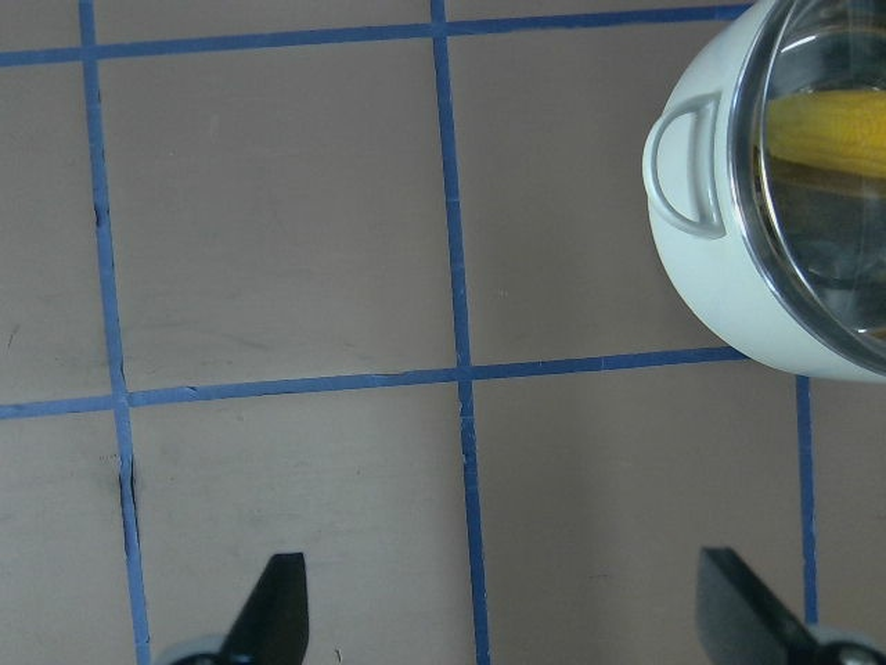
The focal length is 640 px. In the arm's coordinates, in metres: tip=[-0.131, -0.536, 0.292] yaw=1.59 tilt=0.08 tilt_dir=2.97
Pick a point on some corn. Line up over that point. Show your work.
Corn: at (832, 130)
Going straight down, the gripper lands at: (459, 405)
Offset right in the picture ~ 0.209 m
Offset up in the picture ~ 0.164 m
Picture right, in the arm's axes = (cos(yaw), sin(yaw)) = (cos(1.59), sin(1.59)) = (-0.019, 1.000)
Picture up, in the arm's axes = (-sin(yaw), cos(yaw)) = (-1.000, -0.019)
Move = offset right * picture right + offset up * picture up = 0.209 * (-0.019, 1.000) + 0.164 * (-1.000, -0.019) = (-0.168, 0.206) m
Goal = tip + move = (-0.131, -0.536) + (-0.168, 0.206) = (-0.299, -0.330) m
Distance to move = sqrt((-0.168)**2 + 0.206**2) = 0.266 m
Already lined up (within 0.02 m)? 0.266 >= 0.02, so no
